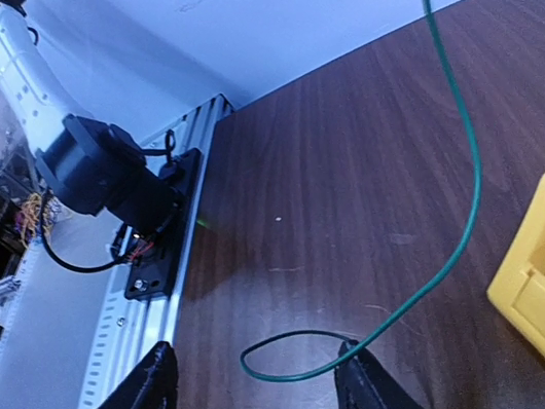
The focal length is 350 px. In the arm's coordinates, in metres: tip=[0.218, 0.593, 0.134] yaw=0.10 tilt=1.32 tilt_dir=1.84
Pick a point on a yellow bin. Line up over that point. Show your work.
Yellow bin: at (529, 285)
Going straight down, the gripper lands at: (370, 405)
Offset right in the image ≈ 0.092 m
Offset up in the image ≈ 0.019 m
Image right, in the arm's axes = (cos(yaw), sin(yaw)) = (cos(0.10), sin(0.10)) = (0.995, 0.100)
Image up, in the arm's axes = (-sin(yaw), cos(yaw)) = (-0.100, 0.995)
Move = offset right × image right + offset up × image up = 0.092 × (0.995, 0.100) + 0.019 × (-0.100, 0.995) = (0.090, 0.028) m
Goal = tip + move = (0.218, 0.593) + (0.090, 0.028) = (0.308, 0.621) m
Distance to move = √(0.090² + 0.028²) = 0.094 m
Lined up to begin with (within 0.02 m)? 0.094 ≥ 0.02, so no
